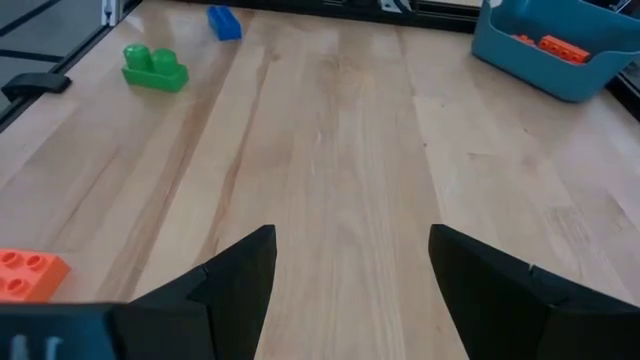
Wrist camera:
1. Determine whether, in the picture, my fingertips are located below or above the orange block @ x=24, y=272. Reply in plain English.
In the picture, the fingertips are above the orange block @ x=24, y=272.
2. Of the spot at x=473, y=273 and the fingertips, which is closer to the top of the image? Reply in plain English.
The fingertips are closer to the top edge than the spot at x=473, y=273.
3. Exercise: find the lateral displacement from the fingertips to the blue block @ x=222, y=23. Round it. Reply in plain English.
Estimate: 15 centimetres to the left.
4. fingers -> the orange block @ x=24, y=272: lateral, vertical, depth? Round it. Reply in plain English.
Approximately 20 centimetres to the left, 7 centimetres down and 7 centimetres forward.
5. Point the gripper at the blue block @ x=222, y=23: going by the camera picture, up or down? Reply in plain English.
It has to go up to point at the blue block @ x=222, y=23.
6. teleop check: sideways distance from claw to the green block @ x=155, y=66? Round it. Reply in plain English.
Close to 19 centimetres to the left.
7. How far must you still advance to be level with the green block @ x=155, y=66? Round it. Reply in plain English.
28 centimetres in the pointing direction.
